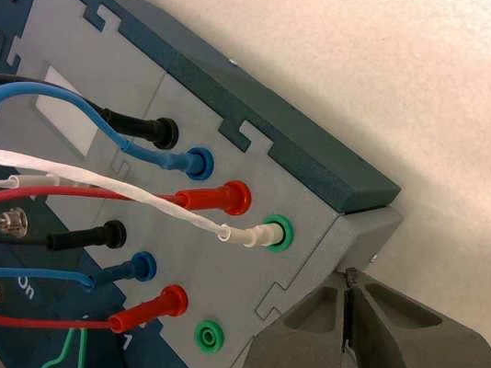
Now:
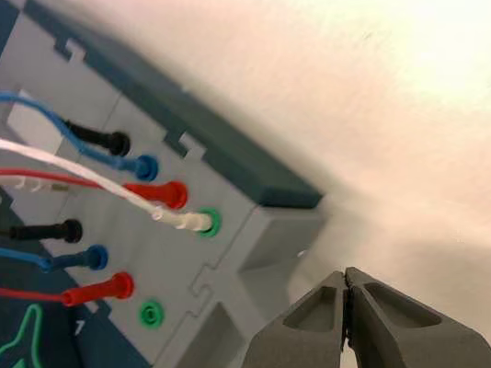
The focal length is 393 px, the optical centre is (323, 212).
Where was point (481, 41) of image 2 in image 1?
out of view
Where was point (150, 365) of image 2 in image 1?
out of view
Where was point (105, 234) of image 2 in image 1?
[152, 238]
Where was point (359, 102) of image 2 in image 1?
[444, 75]
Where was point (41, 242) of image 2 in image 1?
[82, 249]
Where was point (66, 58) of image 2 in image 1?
[98, 28]
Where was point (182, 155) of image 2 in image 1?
[242, 148]
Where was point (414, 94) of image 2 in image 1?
out of view
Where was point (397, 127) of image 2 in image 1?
out of view
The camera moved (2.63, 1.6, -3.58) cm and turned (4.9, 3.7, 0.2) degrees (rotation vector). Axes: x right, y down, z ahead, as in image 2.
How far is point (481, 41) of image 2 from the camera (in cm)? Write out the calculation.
In image 1: out of view, so can't triangulate
Estimated depth ≈ 22.6 cm
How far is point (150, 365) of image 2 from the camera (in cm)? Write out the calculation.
In image 1: out of view, so can't triangulate
Estimated depth ≈ 19.3 cm
